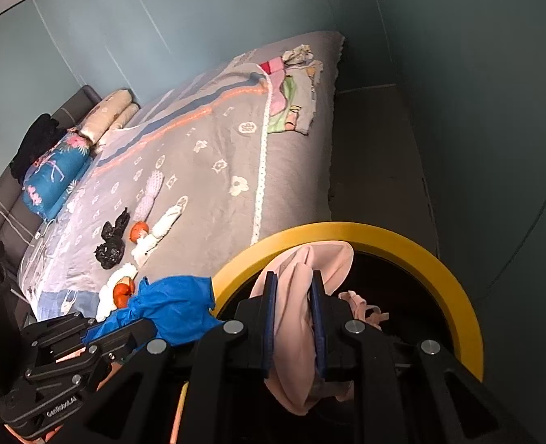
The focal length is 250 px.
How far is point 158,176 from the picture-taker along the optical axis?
0.596 metres

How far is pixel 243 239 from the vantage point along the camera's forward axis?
1.232 feet

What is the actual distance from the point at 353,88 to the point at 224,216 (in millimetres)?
1484

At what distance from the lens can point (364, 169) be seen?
1.002 m

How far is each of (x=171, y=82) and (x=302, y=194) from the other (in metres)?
1.857

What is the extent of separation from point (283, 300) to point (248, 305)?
0.018 m

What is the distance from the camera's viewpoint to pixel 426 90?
577 millimetres

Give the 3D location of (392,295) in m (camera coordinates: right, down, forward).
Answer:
(0.116, 0.073, 0.218)

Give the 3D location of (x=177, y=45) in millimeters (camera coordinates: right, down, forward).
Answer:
(-740, -1285, 1411)

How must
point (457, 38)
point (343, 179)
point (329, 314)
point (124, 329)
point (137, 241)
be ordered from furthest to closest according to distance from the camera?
point (343, 179)
point (137, 241)
point (457, 38)
point (124, 329)
point (329, 314)

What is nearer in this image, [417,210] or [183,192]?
[183,192]

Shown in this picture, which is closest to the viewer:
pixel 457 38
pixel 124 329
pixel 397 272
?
pixel 124 329

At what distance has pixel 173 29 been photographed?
129.9cm

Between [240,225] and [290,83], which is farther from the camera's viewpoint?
[290,83]

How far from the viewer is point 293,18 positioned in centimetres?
114.1

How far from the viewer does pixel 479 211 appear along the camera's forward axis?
32.0 cm

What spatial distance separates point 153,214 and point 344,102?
132.0 cm

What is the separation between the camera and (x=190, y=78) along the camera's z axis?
1.641 metres

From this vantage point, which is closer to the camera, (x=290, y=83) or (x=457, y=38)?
(x=457, y=38)

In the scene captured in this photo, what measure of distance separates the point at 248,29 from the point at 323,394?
5.794 ft

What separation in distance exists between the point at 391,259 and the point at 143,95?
2.381 meters

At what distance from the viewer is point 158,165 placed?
2.179ft

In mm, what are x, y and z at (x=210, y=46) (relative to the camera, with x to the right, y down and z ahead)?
(-463, -1213, 1398)
